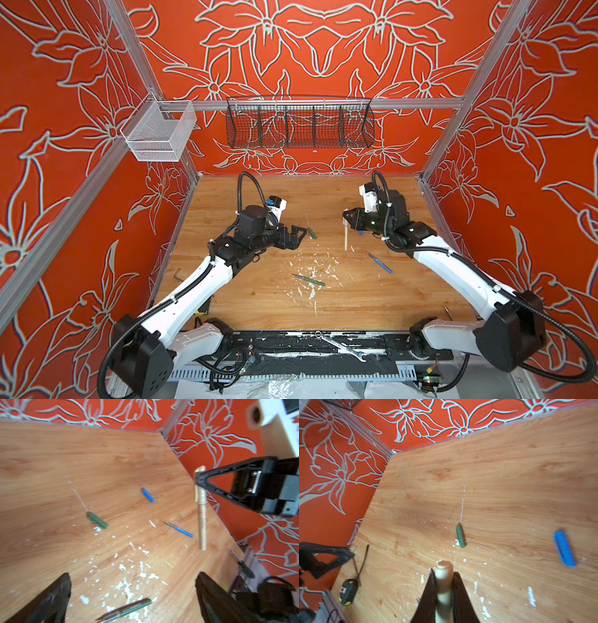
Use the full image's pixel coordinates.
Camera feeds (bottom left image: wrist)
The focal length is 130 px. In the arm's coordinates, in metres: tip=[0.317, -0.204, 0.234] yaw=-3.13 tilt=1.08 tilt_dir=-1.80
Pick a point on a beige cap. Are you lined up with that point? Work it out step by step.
Beige cap: pixel (202, 469)
Going straight down, the gripper lands at: (89, 588)
Gap right in the picture ≈ 0.115 m
Gap up in the picture ≈ 0.147 m
Picture right, in the arm's axes = (cos(yaw), sin(yaw)) = (cos(-3.13), sin(-3.13)) = (-1.000, -0.012)
Picture up, in the arm's axes = (-sin(yaw), cos(yaw)) = (0.012, -1.000)
Move = gap right * picture right + gap up * picture up = 0.115 * (-1.000, -0.012) + 0.147 * (0.012, -1.000) = (-0.113, -0.148) m
Target = tip + move = (0.317, -0.204) + (-0.113, -0.148) = (0.204, -0.352) m
Distance to move = sqrt((-0.113)^2 + (-0.148)^2) = 0.186 m
Lined up (within 0.02 m)? 0.186 >= 0.02, so no
